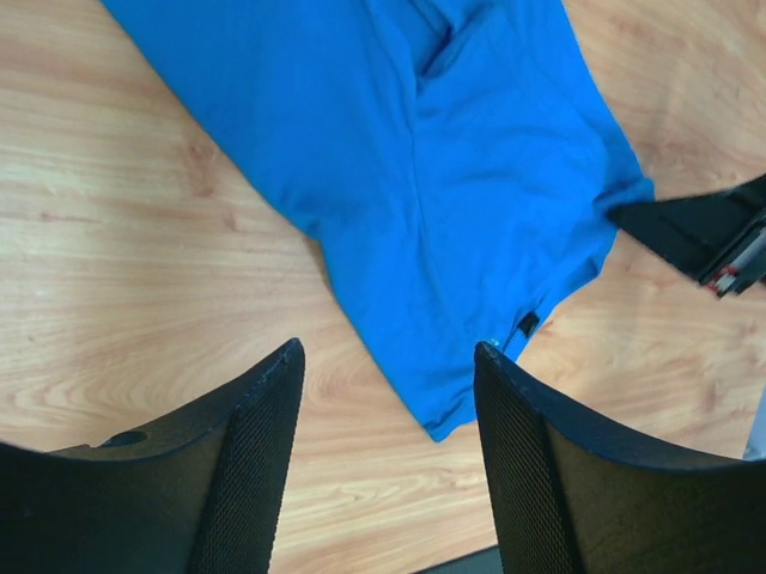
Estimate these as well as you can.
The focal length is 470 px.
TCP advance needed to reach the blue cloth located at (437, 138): 170 mm
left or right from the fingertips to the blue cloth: right
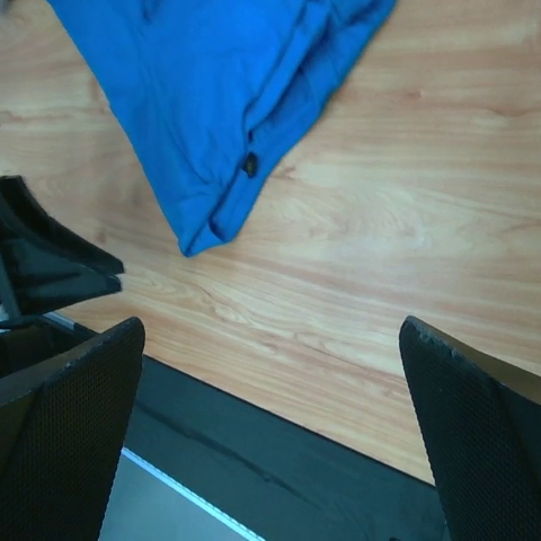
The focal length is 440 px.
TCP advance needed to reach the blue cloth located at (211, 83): 284 mm
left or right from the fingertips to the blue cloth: left
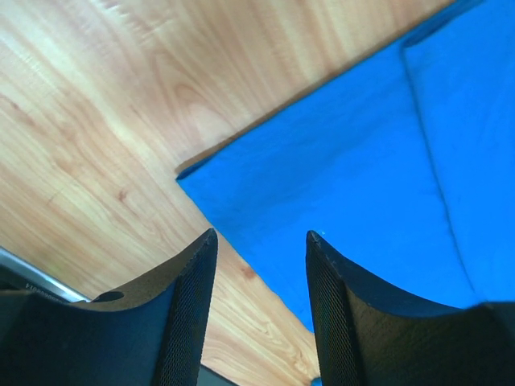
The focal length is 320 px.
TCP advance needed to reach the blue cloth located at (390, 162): 103 mm
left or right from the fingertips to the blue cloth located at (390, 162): right
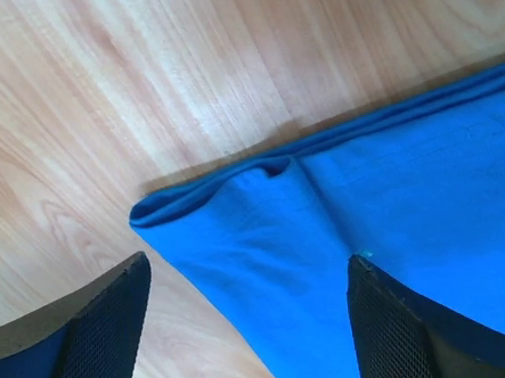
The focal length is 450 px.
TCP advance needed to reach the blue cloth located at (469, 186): 43 mm
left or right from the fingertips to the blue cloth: right
